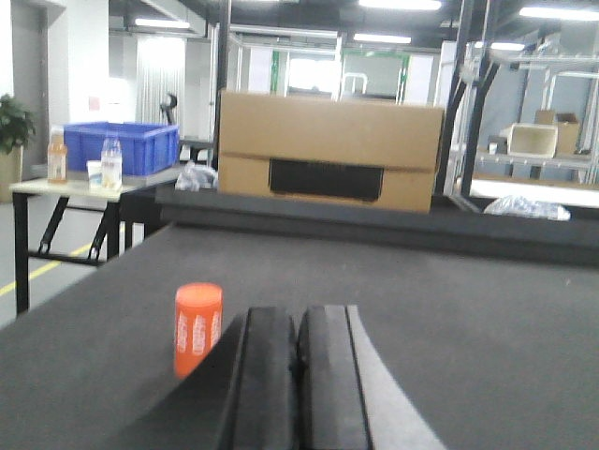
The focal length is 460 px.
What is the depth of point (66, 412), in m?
0.403
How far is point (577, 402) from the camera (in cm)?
47.6
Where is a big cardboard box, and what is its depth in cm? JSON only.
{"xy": [294, 147], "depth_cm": 98.0}
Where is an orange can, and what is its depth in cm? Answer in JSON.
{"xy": [198, 311], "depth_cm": 44.9}
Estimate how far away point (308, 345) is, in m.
0.096
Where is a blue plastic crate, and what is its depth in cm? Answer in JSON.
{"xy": [148, 144], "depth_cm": 170.4}
